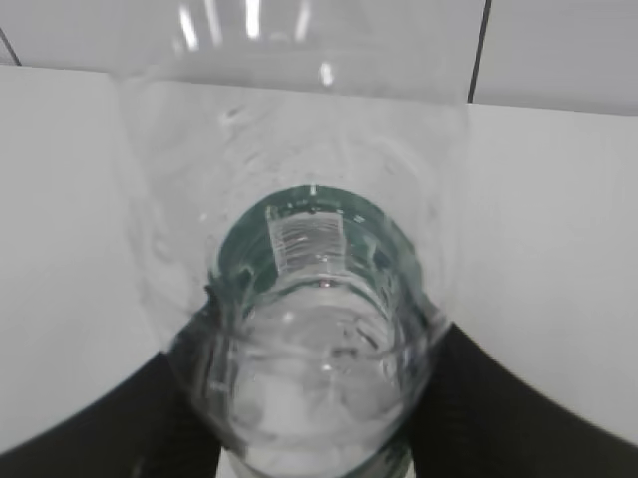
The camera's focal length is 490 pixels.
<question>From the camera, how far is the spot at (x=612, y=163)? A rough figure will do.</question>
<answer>33 cm.</answer>
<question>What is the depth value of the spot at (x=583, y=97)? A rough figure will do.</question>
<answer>37 cm.</answer>
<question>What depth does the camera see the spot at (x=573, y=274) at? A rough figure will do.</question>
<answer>27 cm.</answer>
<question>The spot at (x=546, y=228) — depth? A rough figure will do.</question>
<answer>30 cm.</answer>
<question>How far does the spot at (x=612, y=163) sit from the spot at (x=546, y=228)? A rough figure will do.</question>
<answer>8 cm.</answer>
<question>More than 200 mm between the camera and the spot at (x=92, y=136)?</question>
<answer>Yes.</answer>
